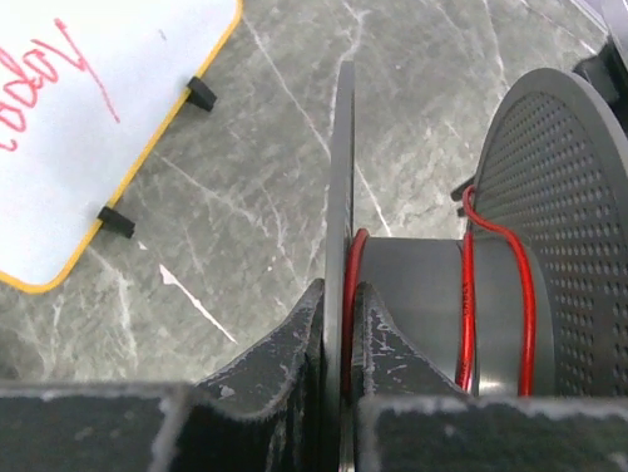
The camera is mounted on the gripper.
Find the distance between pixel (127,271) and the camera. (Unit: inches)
About 20.0 inches
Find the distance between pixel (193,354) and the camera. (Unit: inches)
About 19.5 inches
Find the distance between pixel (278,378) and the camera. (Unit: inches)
About 3.3 inches
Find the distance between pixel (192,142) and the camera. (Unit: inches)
About 21.6 inches
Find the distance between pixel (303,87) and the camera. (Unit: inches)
About 23.0 inches
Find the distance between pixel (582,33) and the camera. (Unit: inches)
About 26.0 inches
